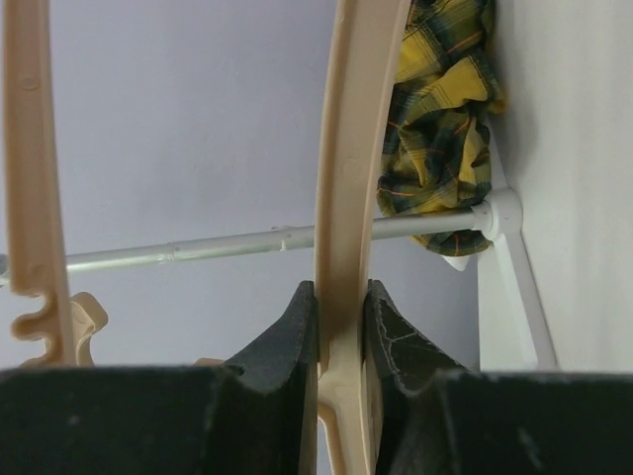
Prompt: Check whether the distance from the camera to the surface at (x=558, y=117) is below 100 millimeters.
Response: No.

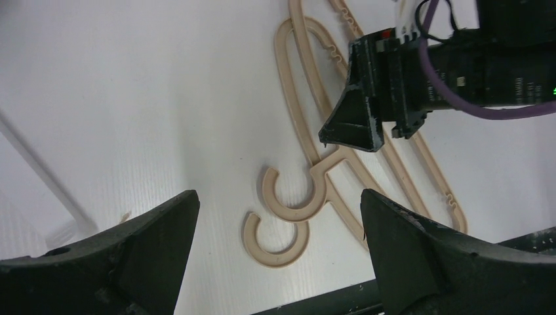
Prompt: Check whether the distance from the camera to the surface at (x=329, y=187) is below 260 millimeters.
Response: No.

